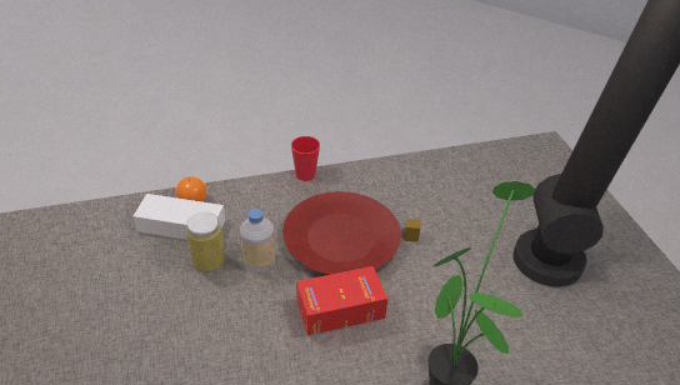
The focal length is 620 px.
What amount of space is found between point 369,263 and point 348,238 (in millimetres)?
93

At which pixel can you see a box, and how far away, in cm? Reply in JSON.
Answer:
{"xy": [170, 215], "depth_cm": 135.6}

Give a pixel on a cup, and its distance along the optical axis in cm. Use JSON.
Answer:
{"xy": [305, 160], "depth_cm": 148.3}

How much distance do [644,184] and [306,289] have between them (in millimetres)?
2040

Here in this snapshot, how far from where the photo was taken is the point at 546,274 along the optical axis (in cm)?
129.3

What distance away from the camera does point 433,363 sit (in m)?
1.071

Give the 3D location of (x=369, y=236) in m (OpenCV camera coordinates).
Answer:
(0.065, 0.100, 1.394)

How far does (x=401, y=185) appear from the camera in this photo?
5.041 ft

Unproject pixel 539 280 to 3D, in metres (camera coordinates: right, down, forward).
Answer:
(0.413, 0.183, 1.308)

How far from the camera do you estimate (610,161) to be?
1.125 m

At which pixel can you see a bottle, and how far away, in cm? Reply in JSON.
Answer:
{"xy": [258, 243], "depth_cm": 124.7}

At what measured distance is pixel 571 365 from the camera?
1171mm

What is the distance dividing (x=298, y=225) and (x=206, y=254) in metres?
0.233

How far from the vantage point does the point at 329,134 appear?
9.529 feet

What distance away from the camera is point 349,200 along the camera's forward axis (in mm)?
1464

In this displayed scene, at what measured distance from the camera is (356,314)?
1193 mm

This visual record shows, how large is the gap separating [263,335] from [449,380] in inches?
14.34
